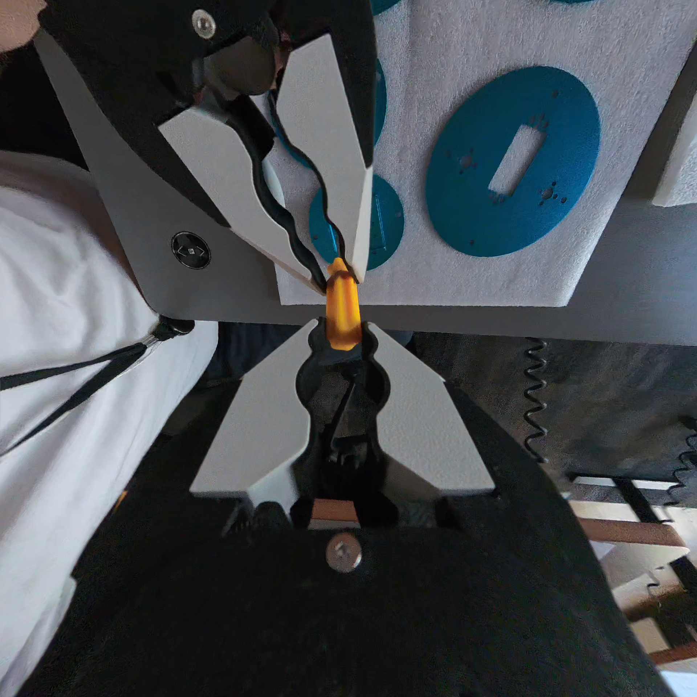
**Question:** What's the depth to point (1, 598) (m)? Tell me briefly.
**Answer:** The z-distance from the camera to point (1, 598) is 0.189 metres.

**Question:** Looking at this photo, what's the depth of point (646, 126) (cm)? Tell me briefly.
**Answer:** In camera coordinates, point (646, 126) has a depth of 20.0 centimetres.

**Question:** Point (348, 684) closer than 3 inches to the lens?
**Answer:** yep

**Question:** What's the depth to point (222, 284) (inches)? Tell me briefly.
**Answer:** Point (222, 284) appears at a camera distance of 11.4 inches.

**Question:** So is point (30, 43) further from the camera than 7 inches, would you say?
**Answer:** yep

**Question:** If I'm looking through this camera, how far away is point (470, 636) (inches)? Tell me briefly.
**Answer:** The camera is separated from point (470, 636) by 1.6 inches.

